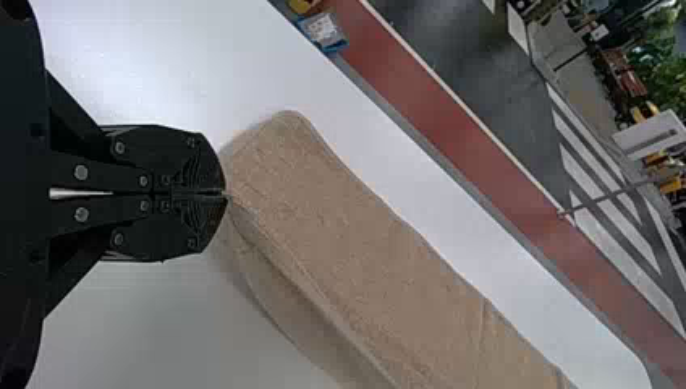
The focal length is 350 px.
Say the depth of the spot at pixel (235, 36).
45.9 centimetres
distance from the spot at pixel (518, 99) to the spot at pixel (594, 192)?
156.6 centimetres
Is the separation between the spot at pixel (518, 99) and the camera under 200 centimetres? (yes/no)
no
